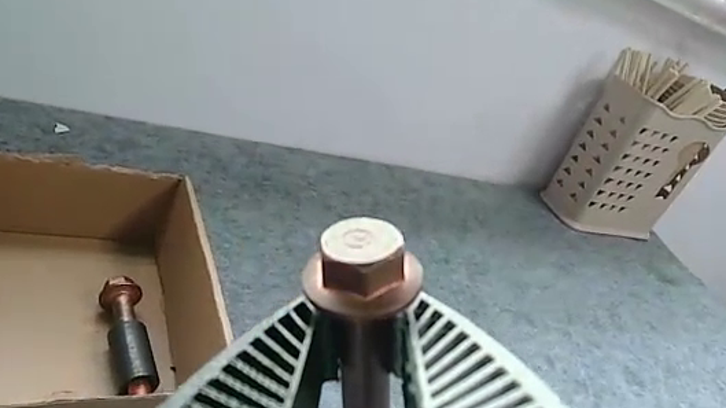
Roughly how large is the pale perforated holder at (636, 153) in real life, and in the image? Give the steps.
Actual size: about 15.2 cm
Edge pixels: (594, 232), (665, 108)
Size in pixels = sqrt((665 - 594)^2 + (232 - 108)^2) = 143 px
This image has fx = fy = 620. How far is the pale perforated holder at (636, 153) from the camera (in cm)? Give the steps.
Depth = focal length * actual size / size in pixels = 620 * 15.2 / 143 = 65.9 cm
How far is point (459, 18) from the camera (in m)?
0.54
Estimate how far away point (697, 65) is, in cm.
69.9
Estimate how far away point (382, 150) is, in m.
0.59
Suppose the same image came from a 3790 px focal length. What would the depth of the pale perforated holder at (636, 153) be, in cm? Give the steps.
Depth = focal length * actual size / size in pixels = 3790 * 15.2 / 143 = 402.9 cm
